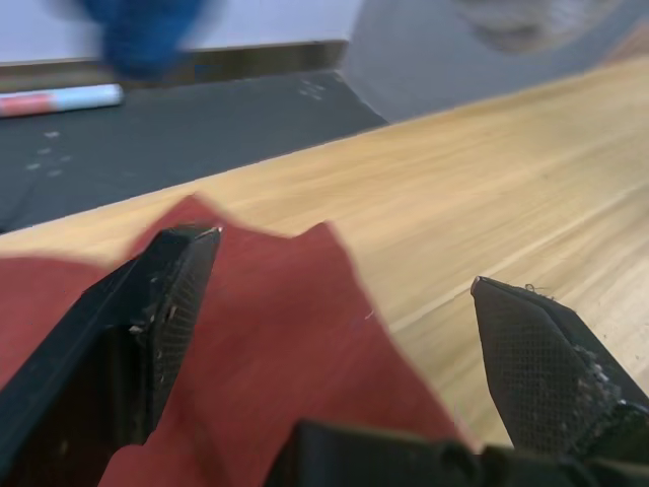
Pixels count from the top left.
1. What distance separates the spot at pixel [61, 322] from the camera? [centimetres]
6.1
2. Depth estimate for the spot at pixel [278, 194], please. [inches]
8.4
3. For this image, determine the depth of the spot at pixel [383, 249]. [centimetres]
20.4
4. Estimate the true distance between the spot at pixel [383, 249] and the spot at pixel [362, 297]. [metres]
0.032
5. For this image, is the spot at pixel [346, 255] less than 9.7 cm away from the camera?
no
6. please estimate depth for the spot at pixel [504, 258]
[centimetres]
21.5
